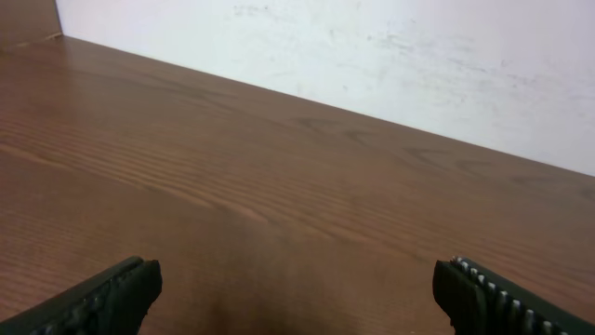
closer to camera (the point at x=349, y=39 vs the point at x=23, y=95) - The point at x=23, y=95
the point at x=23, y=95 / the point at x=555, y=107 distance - 0.873 m
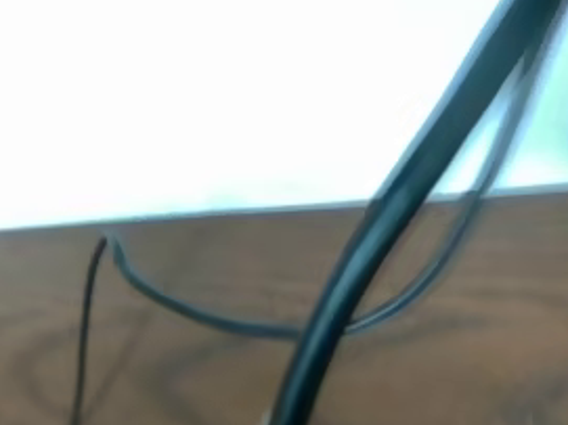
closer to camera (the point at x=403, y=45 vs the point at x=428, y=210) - The point at x=403, y=45
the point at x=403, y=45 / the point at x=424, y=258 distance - 0.128 m
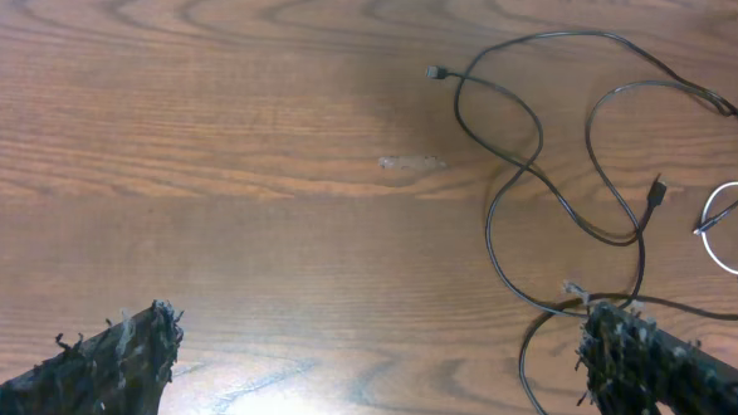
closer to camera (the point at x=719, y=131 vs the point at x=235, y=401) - The point at x=235, y=401
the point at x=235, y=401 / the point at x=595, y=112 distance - 0.551 m
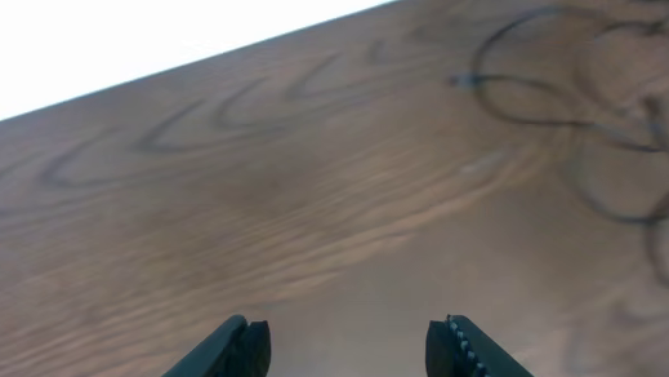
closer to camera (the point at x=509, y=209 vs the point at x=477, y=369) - The point at x=477, y=369
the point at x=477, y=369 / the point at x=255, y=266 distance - 0.415 m
